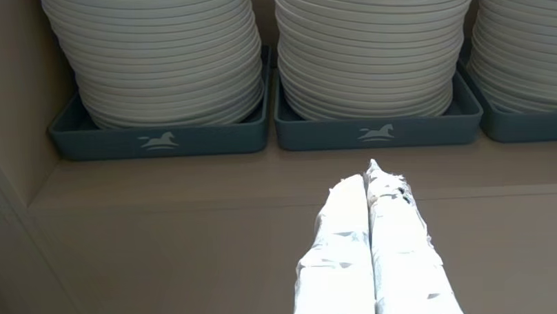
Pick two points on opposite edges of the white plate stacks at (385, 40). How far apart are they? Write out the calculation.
Physical size ≈ 22.0 cm
Endpoints: (278, 40), (462, 40)
Size in pixels = 462 − 278 = 184 px
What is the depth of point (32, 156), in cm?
48.7
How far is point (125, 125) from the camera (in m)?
0.52
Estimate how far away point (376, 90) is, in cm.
50.3
